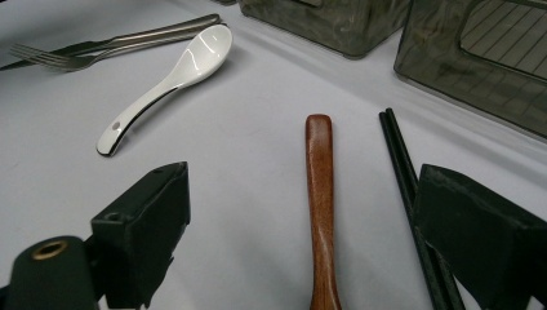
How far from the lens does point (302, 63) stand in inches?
8.57

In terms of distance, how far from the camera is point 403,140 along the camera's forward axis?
0.518ft

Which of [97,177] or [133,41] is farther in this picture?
[133,41]

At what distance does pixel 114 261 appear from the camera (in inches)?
2.27

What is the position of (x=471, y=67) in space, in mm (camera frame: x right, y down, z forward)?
(111, -49, 155)

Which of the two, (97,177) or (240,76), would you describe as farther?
(240,76)

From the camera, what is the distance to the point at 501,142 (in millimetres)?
150

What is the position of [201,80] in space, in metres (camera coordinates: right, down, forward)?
(-0.056, -0.060, 0.222)

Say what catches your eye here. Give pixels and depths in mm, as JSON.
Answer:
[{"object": "wooden handle", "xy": [319, 175], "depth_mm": 146}, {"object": "white ceramic spoon", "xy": [174, 74], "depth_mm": 215}, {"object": "fork", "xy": [79, 62], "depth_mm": 264}]

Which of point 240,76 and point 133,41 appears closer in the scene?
point 240,76

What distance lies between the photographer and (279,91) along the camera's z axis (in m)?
0.20

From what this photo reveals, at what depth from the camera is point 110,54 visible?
0.882ft

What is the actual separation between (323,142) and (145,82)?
0.535 ft

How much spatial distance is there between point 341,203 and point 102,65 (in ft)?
0.83

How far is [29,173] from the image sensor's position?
184mm

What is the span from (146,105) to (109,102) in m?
0.05

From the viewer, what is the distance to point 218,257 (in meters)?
0.13

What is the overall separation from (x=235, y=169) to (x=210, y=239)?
4.2cm
